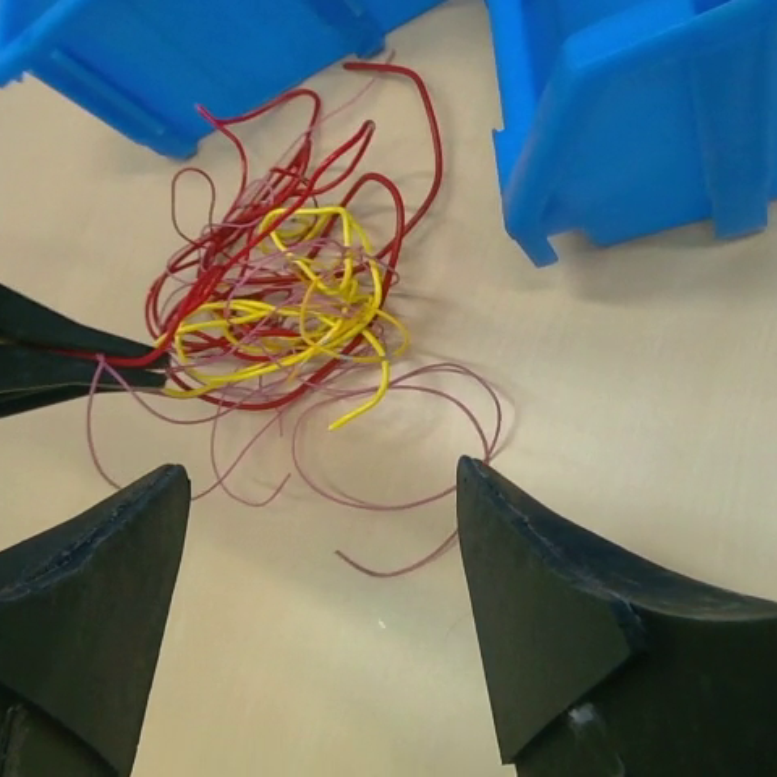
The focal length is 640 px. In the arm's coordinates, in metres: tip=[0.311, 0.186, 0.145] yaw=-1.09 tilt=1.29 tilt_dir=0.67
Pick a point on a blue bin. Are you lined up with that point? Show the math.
Blue bin: pixel (661, 114)
Spot straight below the gripper: (503, 533)
Gap right in the picture ≈ 0.084 m
Gap up in the picture ≈ 0.090 m
Picture right, in the arm's axes = (cos(yaw), sin(yaw)) = (cos(-1.09), sin(-1.09)) = (0.462, -0.887)
Picture up, in the arm's axes = (-sin(yaw), cos(yaw)) = (0.887, 0.462)
Move = gap right × picture right + gap up × picture up = 0.084 × (0.462, -0.887) + 0.090 × (0.887, 0.462) = (0.119, -0.033) m
Target = tip + move = (0.311, 0.186) + (0.119, -0.033) = (0.430, 0.153) m
Distance to move = √(0.119² + (-0.033)²) = 0.123 m
Lined up (within 0.02 m)? 0.123 ≥ 0.02, so no
